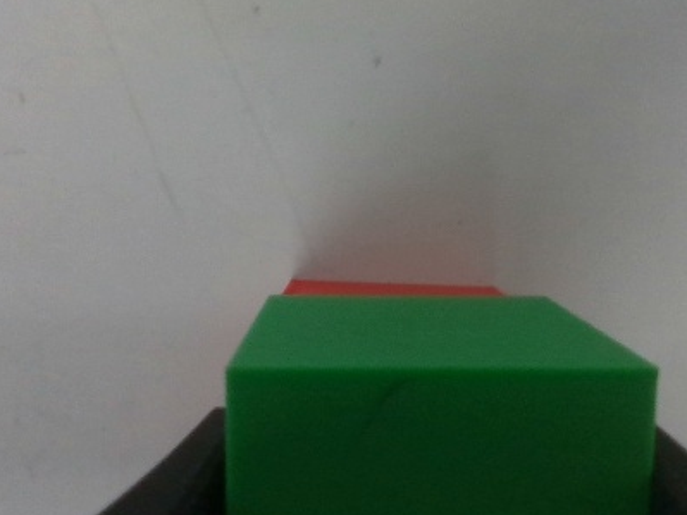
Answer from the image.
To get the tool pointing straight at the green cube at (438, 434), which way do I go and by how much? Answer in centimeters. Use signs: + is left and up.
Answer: [-0.1, 1.8]
